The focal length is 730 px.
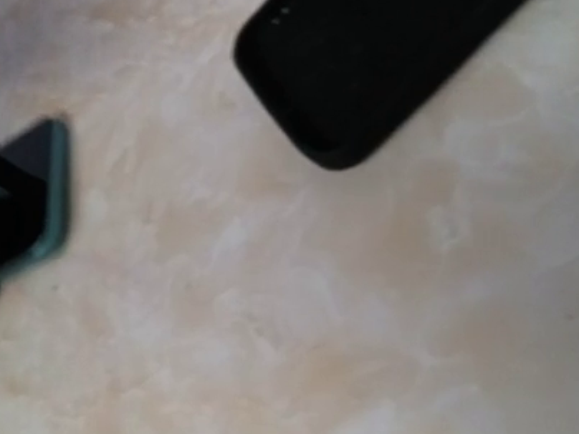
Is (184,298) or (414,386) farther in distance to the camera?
(184,298)

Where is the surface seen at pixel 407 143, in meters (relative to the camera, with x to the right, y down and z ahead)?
(0.036, -0.022, 0.222)

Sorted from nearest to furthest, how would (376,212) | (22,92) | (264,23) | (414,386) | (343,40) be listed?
(414,386) < (376,212) < (343,40) < (264,23) < (22,92)

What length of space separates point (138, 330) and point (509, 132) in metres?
0.147

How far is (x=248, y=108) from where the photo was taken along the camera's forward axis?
26.4cm

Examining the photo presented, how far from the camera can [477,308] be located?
194 mm

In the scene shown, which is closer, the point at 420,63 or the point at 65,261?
the point at 420,63

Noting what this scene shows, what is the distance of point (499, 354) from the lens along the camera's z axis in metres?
0.188

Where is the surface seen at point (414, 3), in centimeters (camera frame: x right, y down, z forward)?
(4.1, -6.9, 23.1)

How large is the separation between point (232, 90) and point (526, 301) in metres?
0.137

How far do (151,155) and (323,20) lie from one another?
0.088 m

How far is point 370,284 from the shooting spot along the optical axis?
0.215 m

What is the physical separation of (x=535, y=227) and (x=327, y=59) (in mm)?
93

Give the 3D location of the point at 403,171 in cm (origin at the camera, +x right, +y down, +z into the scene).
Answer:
(3.5, -1.4, 22.0)

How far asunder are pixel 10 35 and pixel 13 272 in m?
0.151

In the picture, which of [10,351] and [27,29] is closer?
[10,351]

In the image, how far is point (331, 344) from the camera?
21.6 cm

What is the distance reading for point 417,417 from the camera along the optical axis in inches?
7.67

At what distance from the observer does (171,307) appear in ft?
0.840

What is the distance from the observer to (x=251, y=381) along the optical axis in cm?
22.8

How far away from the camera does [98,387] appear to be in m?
0.265

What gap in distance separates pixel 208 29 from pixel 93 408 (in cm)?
15.6

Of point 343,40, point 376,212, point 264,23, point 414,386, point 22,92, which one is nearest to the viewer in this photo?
point 414,386
